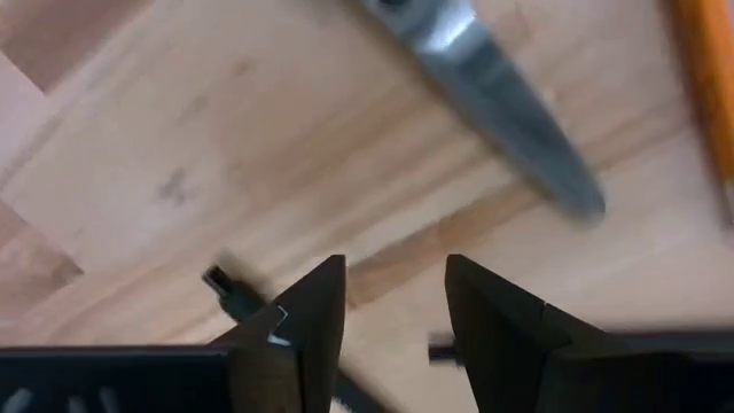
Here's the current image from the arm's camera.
- Cam-frame end effector up/down to face the pencil @ (715, 62): Up
- the pencil @ (715, 62) camera range: 3 inches
